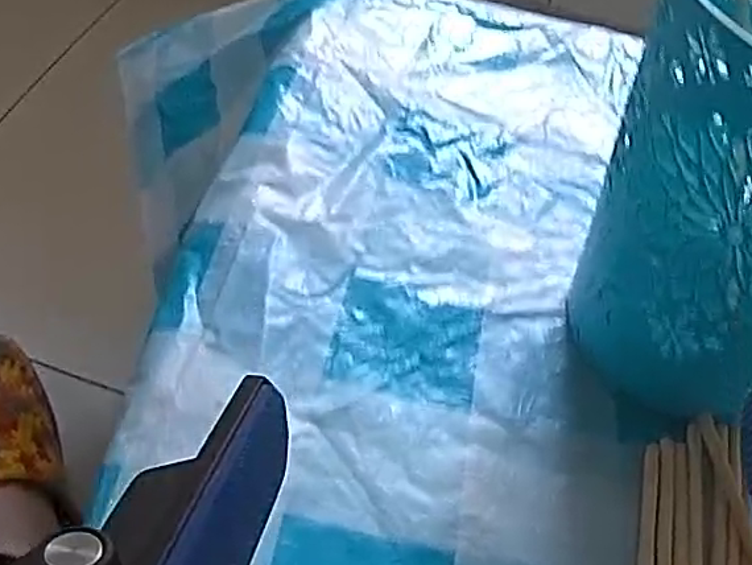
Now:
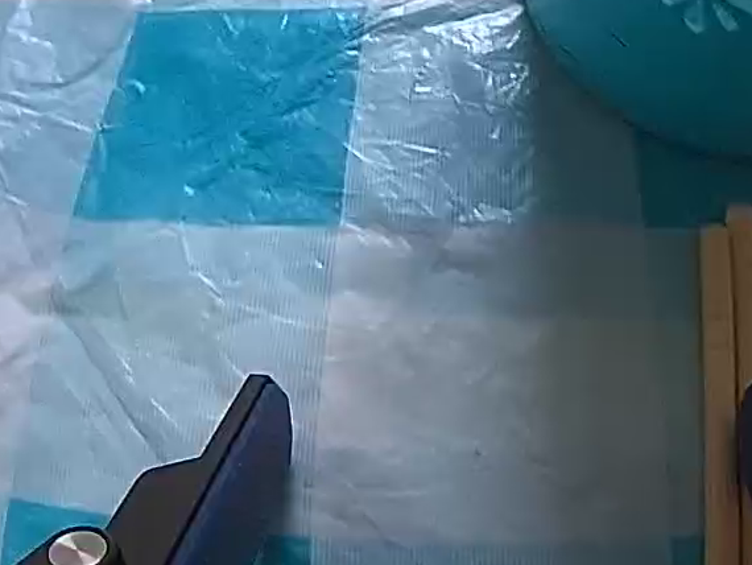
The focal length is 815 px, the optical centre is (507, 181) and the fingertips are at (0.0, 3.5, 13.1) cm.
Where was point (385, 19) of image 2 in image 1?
[494, 311]
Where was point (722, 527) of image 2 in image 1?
out of view
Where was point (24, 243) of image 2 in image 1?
[292, 382]
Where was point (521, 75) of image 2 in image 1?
[562, 356]
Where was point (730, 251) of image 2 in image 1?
[658, 459]
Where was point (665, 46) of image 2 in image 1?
[643, 356]
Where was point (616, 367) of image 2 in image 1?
[599, 501]
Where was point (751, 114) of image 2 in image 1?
[677, 395]
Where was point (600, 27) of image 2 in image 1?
[613, 341]
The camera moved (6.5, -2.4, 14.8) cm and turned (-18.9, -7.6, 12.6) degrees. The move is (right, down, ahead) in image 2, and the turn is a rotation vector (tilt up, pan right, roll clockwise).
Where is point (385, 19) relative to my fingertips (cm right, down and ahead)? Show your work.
In image 1: (494, 311)
Lens distortion: small
Without the rotation = (494, 311) rotated by (18.9, 7.6, -12.6) degrees = (602, 29)
Shift in x = 602 - 385 = 217 px
Pixels from centre = 602 - 507 = 95 px
Depth = (focal length * move right - pixels from centre * move ahead) / shift = (815 * 6.5 - 95 * 14.8) / 217 = (5297.5 - 1406) / 217 = 3891.5 / 217 = 17.9 cm
Right of the camera = (x - centre x) * depth / focal length = (385 - 507) * 17.9 / 815 = -2.7 cm
Down from the camera = (y - centre y) * depth / focal length = (19 - 181) * 17.9 / 815 = -3.6 cm
Offset = (right, down, depth) - fingertips = (-2.7, -3.6, 17.9) - (0.0, 3.5, 13.1) = (-2.7, -7.1, 4.8) cm
Between the fingers? no
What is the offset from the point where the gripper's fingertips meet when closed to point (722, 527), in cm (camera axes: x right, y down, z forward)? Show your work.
In image 1: out of view, so can't triangulate
Estimated depth ≈ 11.7 cm
Right of the camera ≈ 3.4 cm
Down from the camera ≈ 5.5 cm
Offset = (right, down, depth) - fingertips = (3.4, 5.5, 11.7) - (0.0, 3.5, 13.1) = (3.4, 2.0, -1.4) cm
Between the fingers? maybe
